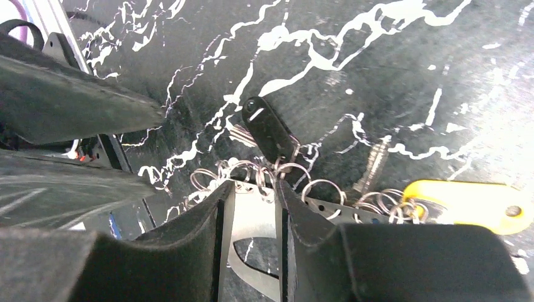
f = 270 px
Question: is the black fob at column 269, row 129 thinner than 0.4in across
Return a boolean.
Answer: false

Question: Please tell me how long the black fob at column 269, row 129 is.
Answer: ~1.9in

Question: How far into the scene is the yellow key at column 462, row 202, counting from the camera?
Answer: ~4.9in

